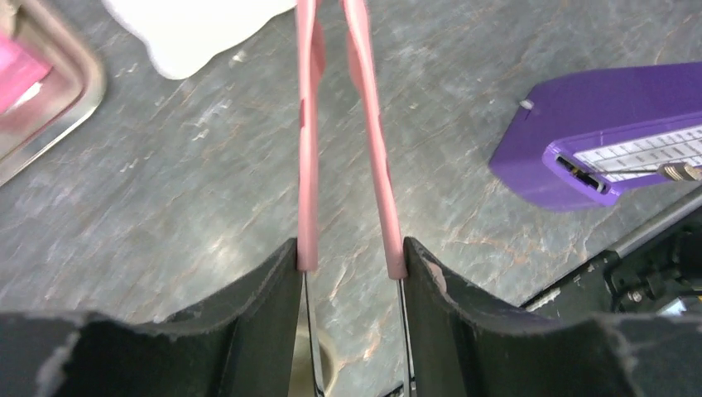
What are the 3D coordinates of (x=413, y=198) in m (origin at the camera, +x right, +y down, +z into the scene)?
(0.053, -0.002, 0.333)

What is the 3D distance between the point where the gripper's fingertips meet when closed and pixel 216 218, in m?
0.193

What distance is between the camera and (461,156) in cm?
34.0

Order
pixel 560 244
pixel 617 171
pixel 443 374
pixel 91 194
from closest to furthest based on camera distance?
1. pixel 443 374
2. pixel 617 171
3. pixel 91 194
4. pixel 560 244

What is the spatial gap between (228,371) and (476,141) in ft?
1.065

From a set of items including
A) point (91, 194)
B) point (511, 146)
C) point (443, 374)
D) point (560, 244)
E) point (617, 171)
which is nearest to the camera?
point (443, 374)

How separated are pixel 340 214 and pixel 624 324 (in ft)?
0.953

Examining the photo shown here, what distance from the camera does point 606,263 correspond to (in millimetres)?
372

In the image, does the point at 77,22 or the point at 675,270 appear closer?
the point at 77,22

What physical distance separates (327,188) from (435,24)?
18.2 cm

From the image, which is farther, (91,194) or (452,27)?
(452,27)

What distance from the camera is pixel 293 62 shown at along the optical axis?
0.310 meters

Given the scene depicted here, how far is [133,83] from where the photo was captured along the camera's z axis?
0.288 metres

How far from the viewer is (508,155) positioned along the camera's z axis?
1.059ft

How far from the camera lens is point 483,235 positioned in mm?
347

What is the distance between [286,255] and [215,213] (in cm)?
20.9

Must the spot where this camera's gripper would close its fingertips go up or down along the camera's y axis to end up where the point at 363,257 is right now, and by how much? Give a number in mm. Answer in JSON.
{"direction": "down", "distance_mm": 34}

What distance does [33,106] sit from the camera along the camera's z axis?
0.275m

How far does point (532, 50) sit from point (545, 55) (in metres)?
0.015

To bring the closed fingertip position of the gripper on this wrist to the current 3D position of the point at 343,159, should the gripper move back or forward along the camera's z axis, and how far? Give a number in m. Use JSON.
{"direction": "forward", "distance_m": 0.171}

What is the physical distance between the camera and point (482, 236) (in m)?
0.346

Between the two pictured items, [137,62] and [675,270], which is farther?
[675,270]

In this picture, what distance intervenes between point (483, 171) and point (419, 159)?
66mm

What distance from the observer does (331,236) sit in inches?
12.64

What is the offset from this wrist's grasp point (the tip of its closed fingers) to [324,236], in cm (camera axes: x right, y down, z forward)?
(-2.7, 1.4, 17.1)

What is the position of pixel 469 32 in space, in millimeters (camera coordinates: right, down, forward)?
(107, -159, 337)

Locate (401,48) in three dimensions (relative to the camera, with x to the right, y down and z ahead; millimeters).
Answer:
(41, -139, 326)
